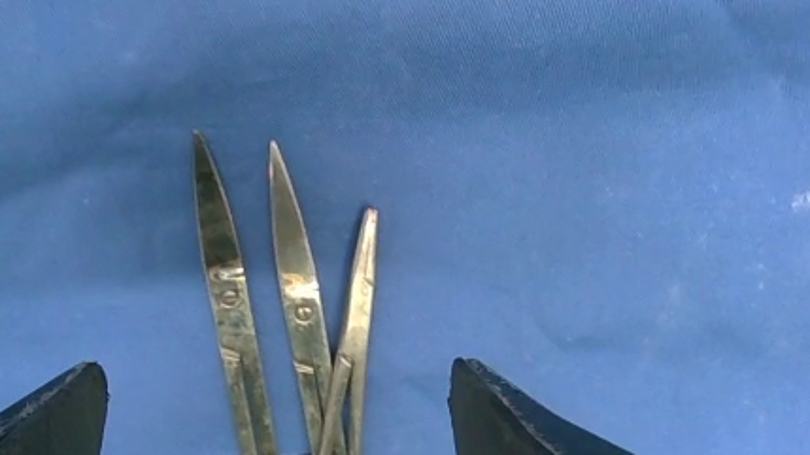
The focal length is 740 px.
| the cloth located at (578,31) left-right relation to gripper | right |
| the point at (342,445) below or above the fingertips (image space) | below |
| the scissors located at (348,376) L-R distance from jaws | 1.6 cm right |
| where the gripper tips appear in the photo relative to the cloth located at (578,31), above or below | below |
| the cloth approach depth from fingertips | 6.6 cm |
